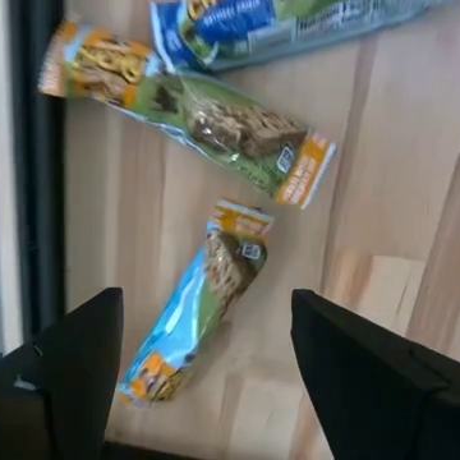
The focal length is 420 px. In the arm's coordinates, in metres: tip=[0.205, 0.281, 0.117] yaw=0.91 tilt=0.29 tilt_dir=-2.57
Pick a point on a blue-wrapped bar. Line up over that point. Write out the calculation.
Blue-wrapped bar: at (197, 303)
Spot straight below the gripper: (243, 230)
Gap right in the image: about -0.020 m
Gap up in the image: about -0.036 m
Image right, in the arm's axes = (cos(yaw), sin(yaw)) = (cos(0.91), sin(0.91)) = (0.614, 0.790)
Image up, in the arm's axes = (-sin(yaw), cos(yaw)) = (-0.790, 0.614)
Move = gap right * image right + gap up * image up = -0.020 * (0.614, 0.790) + (-0.036) * (-0.790, 0.614) = (0.016, -0.038) m
Goal = tip + move = (0.205, 0.281) + (0.016, -0.038) = (0.221, 0.243) m
Distance to move = sqrt(0.016^2 + (-0.038)^2) = 0.041 m
Lined up already (within 0.02 m)? 0.041 >= 0.02, so no
